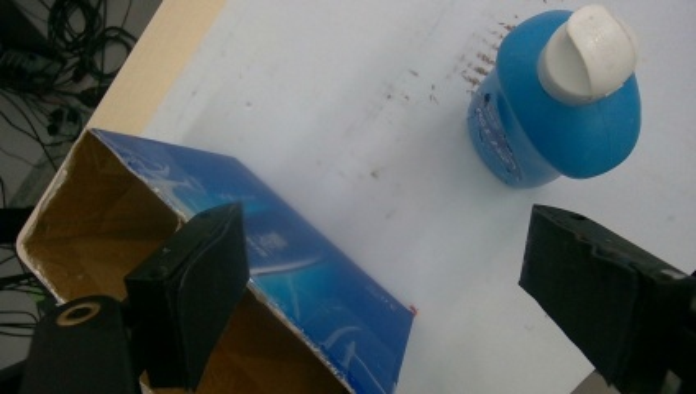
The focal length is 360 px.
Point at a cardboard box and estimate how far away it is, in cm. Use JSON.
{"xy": [315, 337], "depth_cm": 19.3}
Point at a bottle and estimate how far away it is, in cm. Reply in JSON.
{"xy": [554, 119], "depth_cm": 16.1}
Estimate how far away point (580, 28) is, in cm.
13.0
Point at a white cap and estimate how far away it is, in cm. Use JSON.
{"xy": [588, 59], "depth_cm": 13.1}
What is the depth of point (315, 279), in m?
0.256
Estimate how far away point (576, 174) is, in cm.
17.6
